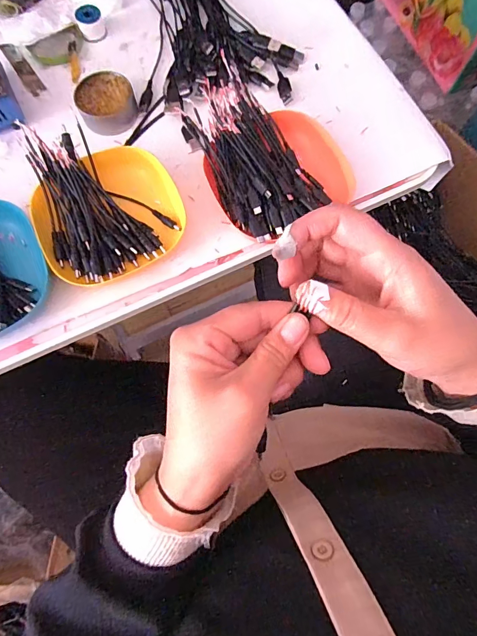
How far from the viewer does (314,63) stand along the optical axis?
0.46 meters

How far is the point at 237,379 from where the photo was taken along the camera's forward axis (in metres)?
0.21

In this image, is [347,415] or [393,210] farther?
[393,210]

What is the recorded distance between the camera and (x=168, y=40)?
46.5cm

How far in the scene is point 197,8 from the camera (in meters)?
0.47

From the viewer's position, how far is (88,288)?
0.38 m

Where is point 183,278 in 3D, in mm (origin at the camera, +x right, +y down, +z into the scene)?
(-56, -40, 389)

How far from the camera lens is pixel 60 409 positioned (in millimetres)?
525

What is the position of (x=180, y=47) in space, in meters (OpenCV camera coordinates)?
(-0.069, -0.319, 0.452)

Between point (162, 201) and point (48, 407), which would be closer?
point (162, 201)

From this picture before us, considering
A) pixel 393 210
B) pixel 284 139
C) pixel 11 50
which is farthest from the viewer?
pixel 393 210

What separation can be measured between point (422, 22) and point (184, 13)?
579 mm

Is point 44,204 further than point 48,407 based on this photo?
No

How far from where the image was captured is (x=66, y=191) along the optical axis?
14.91 inches

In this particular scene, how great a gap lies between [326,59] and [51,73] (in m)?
0.33

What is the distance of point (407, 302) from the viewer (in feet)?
0.71

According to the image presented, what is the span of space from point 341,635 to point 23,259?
0.40 m

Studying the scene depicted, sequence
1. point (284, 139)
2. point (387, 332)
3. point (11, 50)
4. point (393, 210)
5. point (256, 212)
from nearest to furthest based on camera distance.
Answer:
point (387, 332)
point (256, 212)
point (284, 139)
point (11, 50)
point (393, 210)

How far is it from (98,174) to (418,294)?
0.33m

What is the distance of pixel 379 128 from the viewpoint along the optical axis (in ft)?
1.42

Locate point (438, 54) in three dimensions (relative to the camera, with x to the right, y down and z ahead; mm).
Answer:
(404, -533, 771)

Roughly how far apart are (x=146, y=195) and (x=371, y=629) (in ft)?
1.26

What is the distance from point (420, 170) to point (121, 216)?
0.32 meters
